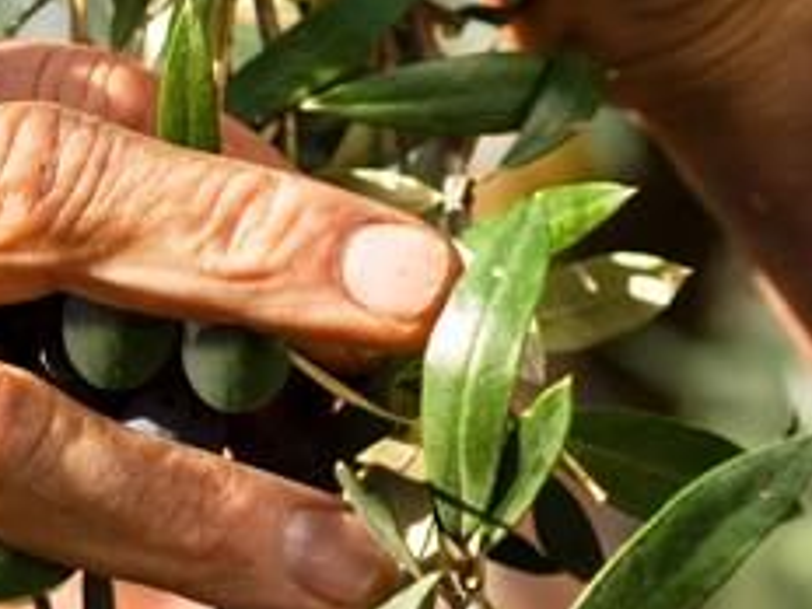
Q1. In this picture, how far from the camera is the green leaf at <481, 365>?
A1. 65.4 centimeters

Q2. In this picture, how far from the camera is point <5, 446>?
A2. 68.1 centimeters

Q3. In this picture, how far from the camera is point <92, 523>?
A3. 68.7 centimeters

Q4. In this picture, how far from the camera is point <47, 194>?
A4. 68.9 centimeters

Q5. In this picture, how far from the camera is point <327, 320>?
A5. 68.3 centimeters

